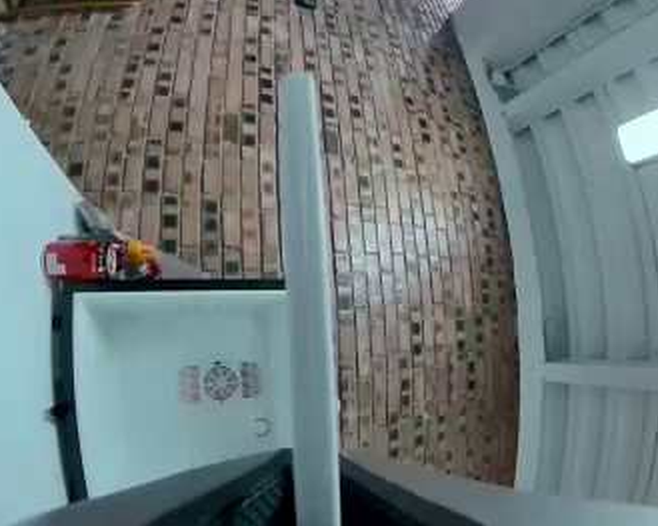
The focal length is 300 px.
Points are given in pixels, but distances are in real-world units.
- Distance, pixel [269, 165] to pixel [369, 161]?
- roughly 40.0 cm
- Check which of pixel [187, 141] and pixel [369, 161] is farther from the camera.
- Farther: pixel [369, 161]
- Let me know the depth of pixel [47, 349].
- Somewhere near 34.8 cm.
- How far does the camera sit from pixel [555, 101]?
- Maybe 159.6 cm.
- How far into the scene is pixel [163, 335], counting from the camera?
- 60.2 cm or so.
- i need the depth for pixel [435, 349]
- Maybe 110.4 cm.
